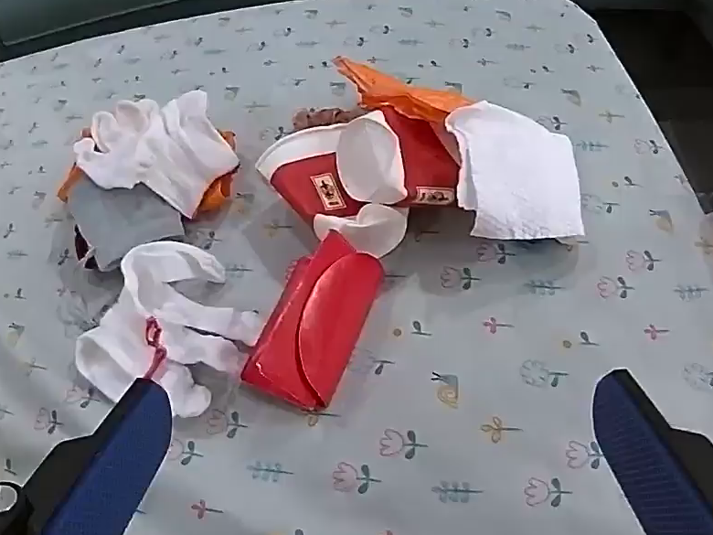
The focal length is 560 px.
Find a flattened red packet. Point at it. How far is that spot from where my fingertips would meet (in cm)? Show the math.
Where the fingertips would meet: at (376, 366), depth ~ 13.1 cm
Flattened red packet: at (315, 326), depth ~ 29.0 cm
Ahead = object depth - fingertip depth = 29.0 - 13.1 = 15.9 cm
Right of the fingertips ~ -3.2 cm
Down from the fingertips ~ 2.1 cm
Total distance = sqrt(ahead**2 + right**2 + down**2) = sqrt(15.9**2 + (-3.2)**2 + 2.1**2) = 16.4 cm
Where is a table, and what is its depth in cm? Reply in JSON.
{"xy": [465, 493], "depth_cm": 25.6}
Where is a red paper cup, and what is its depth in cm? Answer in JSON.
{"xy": [334, 185], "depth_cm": 35.5}
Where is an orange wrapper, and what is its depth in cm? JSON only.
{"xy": [404, 96], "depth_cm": 35.3}
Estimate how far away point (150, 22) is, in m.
0.916
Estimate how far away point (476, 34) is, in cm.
50.2
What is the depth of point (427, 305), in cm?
32.8
